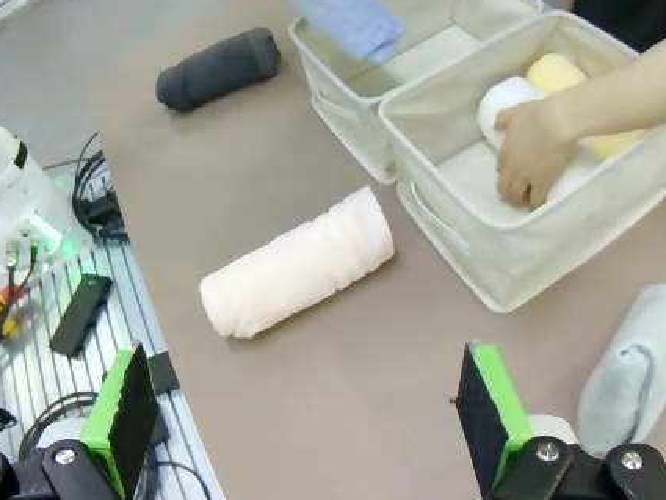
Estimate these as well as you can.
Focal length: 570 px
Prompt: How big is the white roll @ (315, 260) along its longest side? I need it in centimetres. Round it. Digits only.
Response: 21

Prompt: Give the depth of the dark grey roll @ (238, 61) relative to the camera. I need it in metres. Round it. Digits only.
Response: 0.87

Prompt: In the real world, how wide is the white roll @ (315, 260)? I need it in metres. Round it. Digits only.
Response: 0.08

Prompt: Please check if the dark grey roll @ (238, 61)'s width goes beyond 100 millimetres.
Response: no

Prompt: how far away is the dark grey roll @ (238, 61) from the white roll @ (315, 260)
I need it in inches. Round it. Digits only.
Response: 16

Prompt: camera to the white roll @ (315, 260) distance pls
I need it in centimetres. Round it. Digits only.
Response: 59

